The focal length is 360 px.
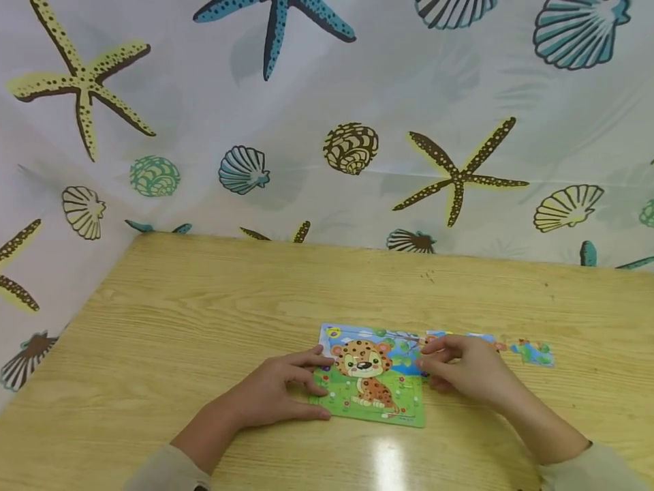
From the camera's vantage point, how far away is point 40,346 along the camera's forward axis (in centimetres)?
50.2

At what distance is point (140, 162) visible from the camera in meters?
0.58

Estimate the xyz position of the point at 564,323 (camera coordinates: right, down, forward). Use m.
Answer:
(0.380, 0.138, 0.601)

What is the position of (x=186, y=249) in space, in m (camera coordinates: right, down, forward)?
(-0.275, 0.008, 0.693)

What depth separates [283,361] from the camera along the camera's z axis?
46.4 cm

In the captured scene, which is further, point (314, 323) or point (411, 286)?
point (411, 286)

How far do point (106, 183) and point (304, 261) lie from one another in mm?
365

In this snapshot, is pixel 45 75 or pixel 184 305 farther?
pixel 184 305

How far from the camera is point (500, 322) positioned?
595 millimetres

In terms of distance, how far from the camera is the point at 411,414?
474mm

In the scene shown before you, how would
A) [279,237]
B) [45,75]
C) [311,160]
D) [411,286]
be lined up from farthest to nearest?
[279,237] → [411,286] → [311,160] → [45,75]

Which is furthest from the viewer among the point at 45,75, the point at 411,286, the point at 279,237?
the point at 279,237

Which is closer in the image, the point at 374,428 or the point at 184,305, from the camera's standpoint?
the point at 374,428

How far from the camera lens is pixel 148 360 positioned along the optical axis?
507 millimetres

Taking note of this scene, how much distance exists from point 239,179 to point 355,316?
311 millimetres

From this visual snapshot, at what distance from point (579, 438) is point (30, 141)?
72.5cm

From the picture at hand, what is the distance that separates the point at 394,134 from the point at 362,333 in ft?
1.09

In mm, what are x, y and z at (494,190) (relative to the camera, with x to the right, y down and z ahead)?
(264, -96, 585)

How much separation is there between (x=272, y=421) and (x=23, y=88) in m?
0.52

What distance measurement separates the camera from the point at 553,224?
2.076ft

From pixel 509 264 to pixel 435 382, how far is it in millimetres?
323

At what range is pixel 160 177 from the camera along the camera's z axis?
621 millimetres

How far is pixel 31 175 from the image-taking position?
460mm
